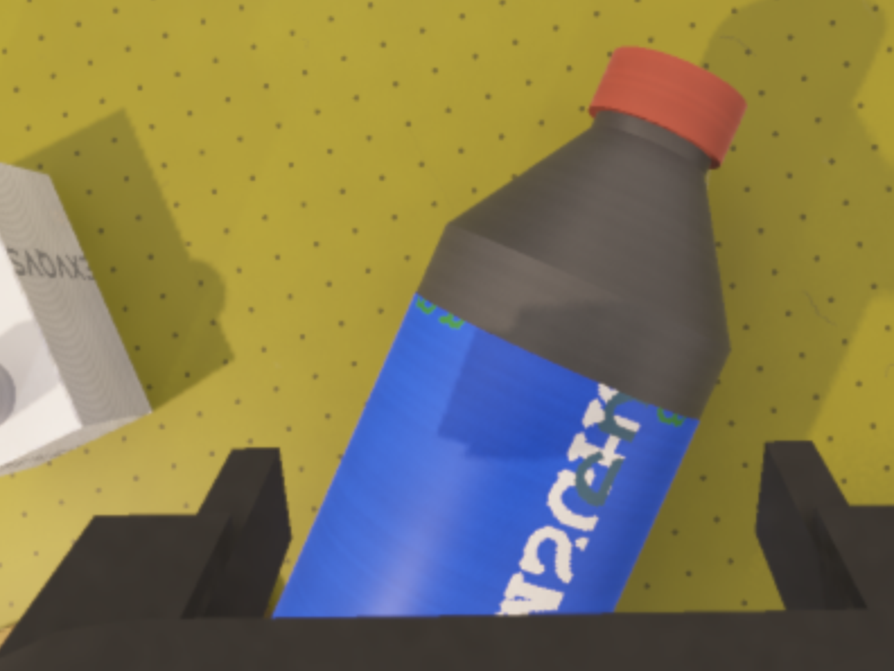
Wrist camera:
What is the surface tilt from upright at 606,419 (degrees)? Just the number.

66

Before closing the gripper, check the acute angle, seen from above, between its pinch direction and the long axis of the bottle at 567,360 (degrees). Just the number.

65

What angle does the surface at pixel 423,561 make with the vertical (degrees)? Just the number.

81

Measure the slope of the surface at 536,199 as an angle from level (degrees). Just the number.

47

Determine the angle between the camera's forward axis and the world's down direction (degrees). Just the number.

10

